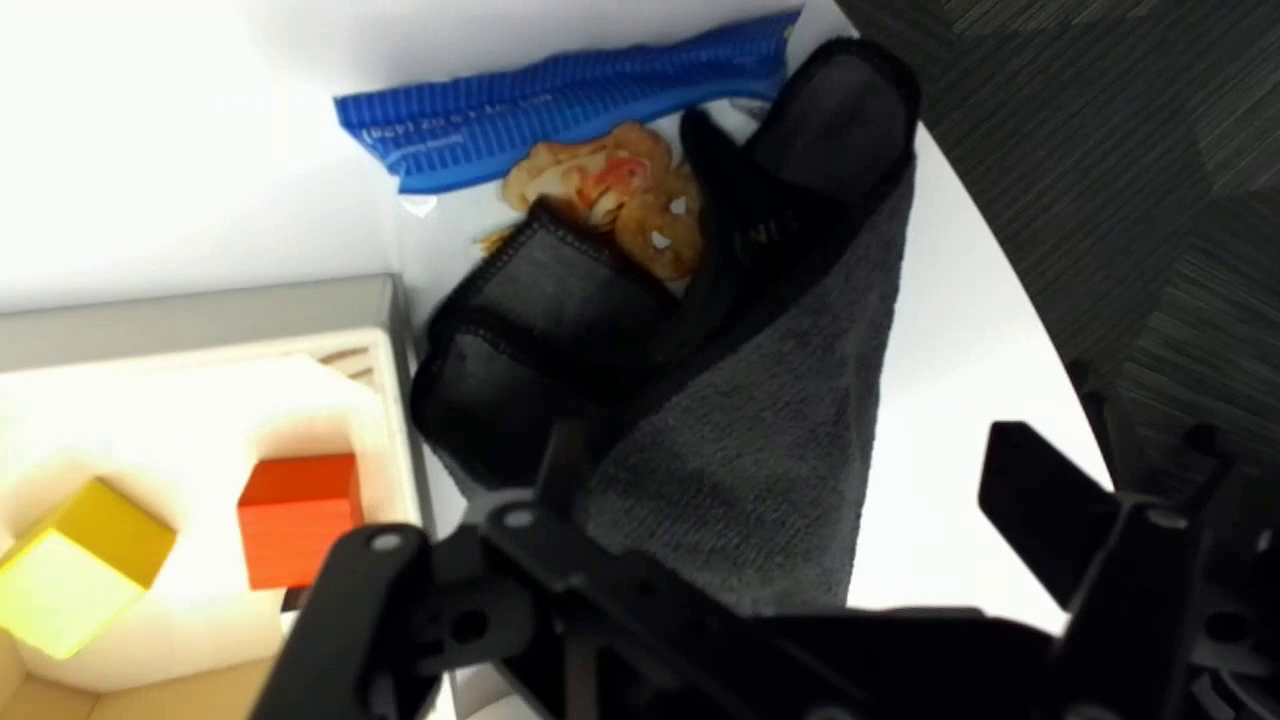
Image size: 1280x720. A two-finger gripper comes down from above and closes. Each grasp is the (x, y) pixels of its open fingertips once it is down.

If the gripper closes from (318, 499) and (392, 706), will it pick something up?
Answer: No

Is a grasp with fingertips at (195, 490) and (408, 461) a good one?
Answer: No

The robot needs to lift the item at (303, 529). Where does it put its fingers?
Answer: [[229, 433], [354, 584]]

